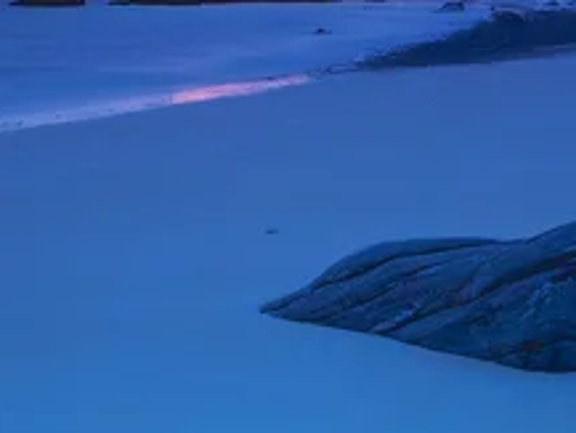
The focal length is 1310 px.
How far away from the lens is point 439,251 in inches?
220

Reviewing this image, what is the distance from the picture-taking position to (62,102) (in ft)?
59.6

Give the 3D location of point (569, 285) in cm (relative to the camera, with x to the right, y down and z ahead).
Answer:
(101, 25, 465)

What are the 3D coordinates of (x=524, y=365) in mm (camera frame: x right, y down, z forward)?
(824, 522, 4533)

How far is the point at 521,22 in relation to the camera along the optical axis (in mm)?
26964

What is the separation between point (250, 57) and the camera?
83.6 feet

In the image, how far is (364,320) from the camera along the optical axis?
525 centimetres

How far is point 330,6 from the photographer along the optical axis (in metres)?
50.0

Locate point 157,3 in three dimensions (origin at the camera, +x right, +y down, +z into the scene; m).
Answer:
(-6.00, -9.89, 61.67)

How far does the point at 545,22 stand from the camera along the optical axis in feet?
87.6

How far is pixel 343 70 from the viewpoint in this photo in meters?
19.4

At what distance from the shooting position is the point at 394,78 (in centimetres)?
1674
